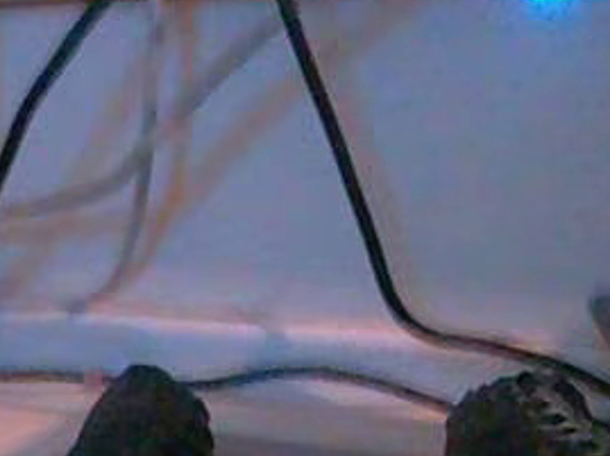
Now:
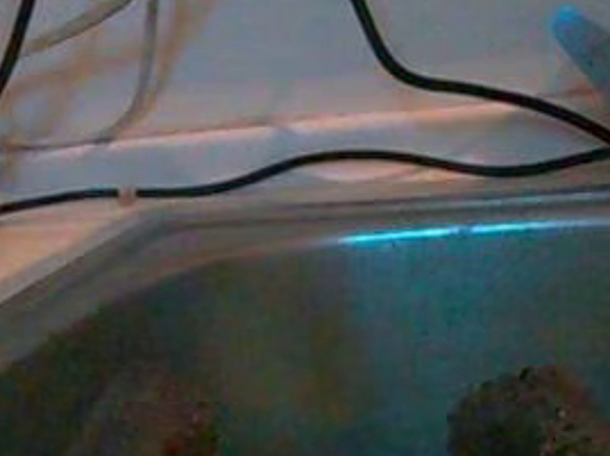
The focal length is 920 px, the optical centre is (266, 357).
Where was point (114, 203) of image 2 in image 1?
[79, 389]
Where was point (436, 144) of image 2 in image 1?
[435, 378]
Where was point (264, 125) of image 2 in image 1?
[251, 324]
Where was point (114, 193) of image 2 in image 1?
[79, 379]
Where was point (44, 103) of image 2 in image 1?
[16, 258]
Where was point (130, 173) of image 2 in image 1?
[101, 354]
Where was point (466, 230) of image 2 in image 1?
out of view
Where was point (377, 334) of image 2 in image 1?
out of view
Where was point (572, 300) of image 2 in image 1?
out of view
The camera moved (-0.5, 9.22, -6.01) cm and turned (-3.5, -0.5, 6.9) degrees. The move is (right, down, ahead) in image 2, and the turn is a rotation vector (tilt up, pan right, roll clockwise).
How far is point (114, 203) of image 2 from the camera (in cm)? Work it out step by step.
Match in image 1: (79, 389)
Lens distortion: small
Corrected for the turn = (79, 389) rotated by (3.5, 0.5, -6.9) degrees = (89, 355)
Shift in y = 355 - 203 = 152 px
Pixels from centre = 355 - 357 = -2 px
Depth = (focal length * move down - pixels from centre * move ahead) / shift = (920 * 9.22 - (-2) * (-6.01)) / 152 = (8482.4 - 12.02) / 152 = 8470.38 / 152 = 55.7 cm
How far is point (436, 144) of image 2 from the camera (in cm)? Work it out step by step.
Match in image 1: (435, 378)
Lens distortion: small
Corrected for the turn = (435, 378) rotated by (3.5, 0.5, -6.9) degrees = (441, 301)
Shift in y = 301 - 144 = 157 px
Pixels from centre = 301 - 357 = -56 px
Depth = (focal length * move down - pixels from centre * move ahead) / shift = (920 * 9.22 - (-56) * (-6.01)) / 157 = (8482.4 - 336.56) / 157 = 8145.84 / 157 = 51.9 cm
